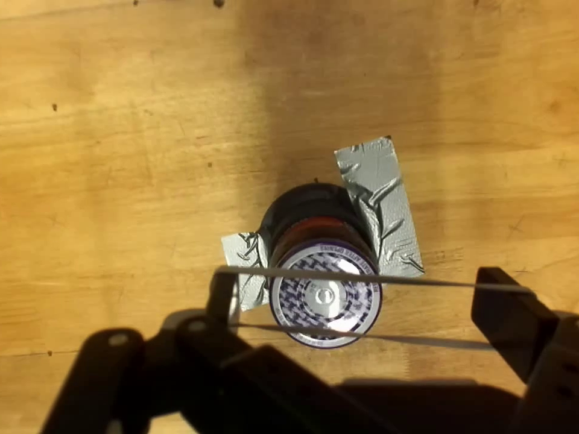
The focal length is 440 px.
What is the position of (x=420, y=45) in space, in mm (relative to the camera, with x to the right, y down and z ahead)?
(103, -136, 354)

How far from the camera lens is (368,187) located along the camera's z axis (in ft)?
1.236

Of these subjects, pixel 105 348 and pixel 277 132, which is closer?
pixel 105 348

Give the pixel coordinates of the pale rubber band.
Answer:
(319,276)

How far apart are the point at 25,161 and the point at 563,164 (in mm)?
458

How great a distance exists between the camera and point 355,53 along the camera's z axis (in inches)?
14.06

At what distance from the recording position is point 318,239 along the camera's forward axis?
25.1 cm

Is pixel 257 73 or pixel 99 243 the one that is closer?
pixel 257 73

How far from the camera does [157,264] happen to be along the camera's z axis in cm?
40.1

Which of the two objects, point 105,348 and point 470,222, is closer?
point 105,348

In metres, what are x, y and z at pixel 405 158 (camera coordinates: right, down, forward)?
(0.096, -0.049, 0.373)

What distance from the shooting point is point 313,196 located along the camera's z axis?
0.354 m

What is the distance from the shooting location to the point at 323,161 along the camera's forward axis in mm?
376

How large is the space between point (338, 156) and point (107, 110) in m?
0.201

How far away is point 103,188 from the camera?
1.275 ft

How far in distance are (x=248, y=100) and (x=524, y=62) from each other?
21.9cm

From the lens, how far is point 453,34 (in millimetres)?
351

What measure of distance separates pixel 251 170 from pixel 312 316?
16.4cm
